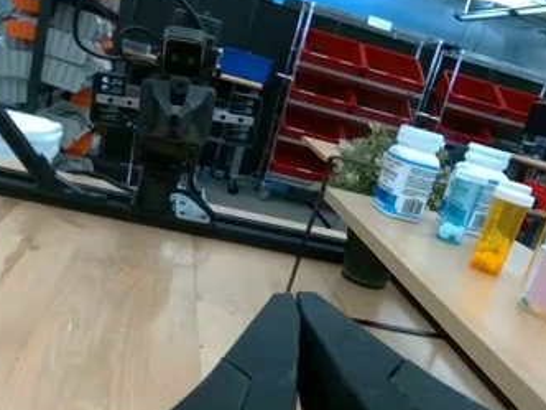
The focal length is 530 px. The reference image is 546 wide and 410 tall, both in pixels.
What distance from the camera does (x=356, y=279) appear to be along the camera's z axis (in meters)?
0.74

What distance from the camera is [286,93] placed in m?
4.40

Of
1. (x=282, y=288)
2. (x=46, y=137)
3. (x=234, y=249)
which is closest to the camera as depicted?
(x=282, y=288)

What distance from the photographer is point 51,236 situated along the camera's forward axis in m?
0.62

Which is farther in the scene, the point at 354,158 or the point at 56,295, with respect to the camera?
the point at 354,158

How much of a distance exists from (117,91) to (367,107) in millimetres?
4139

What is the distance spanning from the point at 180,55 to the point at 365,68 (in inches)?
160.51

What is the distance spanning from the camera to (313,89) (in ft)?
14.68

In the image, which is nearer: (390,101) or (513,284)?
(513,284)

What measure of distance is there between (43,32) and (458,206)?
2427 millimetres

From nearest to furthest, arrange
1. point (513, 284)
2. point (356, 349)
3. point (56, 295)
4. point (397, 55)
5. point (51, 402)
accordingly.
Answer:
point (356, 349)
point (51, 402)
point (513, 284)
point (56, 295)
point (397, 55)

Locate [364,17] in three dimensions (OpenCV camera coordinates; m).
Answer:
(0.789, -1.637, 4.760)

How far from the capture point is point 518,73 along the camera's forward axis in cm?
497.8

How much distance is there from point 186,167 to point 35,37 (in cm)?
207.2

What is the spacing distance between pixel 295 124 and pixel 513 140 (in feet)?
6.28

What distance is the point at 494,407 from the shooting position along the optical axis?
51.6 centimetres

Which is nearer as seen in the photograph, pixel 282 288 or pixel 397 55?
pixel 282 288

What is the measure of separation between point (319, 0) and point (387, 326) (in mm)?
4708

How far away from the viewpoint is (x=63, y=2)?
95.62 inches

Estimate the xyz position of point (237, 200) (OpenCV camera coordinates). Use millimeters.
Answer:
(-279, -36, 4112)

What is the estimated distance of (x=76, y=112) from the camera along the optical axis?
2795 mm

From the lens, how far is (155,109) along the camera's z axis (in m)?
0.55

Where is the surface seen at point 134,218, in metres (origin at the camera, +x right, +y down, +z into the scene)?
(-0.195, 0.019, 0.736)
